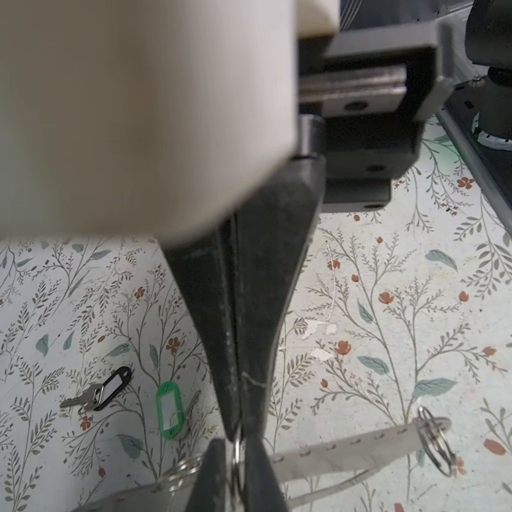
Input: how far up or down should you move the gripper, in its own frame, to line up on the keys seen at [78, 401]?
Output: Down by 18.1 centimeters
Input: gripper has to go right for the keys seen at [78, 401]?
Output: No
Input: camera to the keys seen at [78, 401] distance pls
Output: About 33.9 centimeters
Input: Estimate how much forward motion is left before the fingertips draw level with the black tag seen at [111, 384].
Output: About 19.1 centimeters
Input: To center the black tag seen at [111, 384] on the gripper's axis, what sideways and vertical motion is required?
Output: Left by 11.9 centimeters, down by 16.6 centimeters
